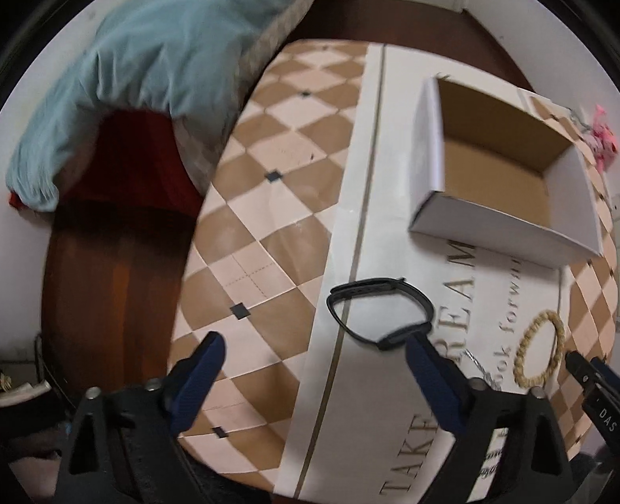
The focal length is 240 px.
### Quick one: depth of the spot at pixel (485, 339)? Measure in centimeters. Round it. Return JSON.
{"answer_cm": 16}

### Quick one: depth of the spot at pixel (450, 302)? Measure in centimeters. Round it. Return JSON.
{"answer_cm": 18}

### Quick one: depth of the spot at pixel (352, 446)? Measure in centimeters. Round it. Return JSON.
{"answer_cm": 16}

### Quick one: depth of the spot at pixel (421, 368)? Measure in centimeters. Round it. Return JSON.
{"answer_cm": 9}

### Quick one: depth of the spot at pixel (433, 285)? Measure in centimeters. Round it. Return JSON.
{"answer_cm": 18}

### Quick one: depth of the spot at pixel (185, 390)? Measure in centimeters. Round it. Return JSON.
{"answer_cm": 7}

